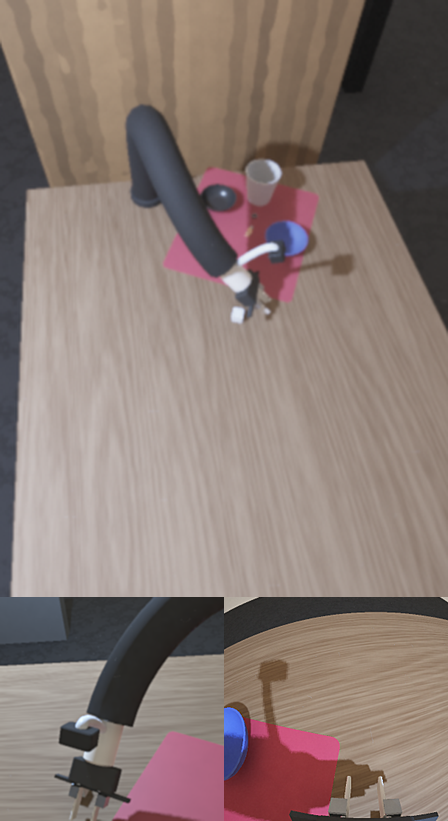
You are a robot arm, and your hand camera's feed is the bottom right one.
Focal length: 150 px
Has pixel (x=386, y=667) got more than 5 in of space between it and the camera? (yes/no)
yes
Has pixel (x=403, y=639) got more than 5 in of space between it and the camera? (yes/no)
yes
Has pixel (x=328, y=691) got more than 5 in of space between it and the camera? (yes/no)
yes
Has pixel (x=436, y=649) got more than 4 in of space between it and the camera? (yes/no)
yes
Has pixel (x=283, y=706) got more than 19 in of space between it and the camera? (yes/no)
no
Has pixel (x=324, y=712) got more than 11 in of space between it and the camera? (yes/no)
no
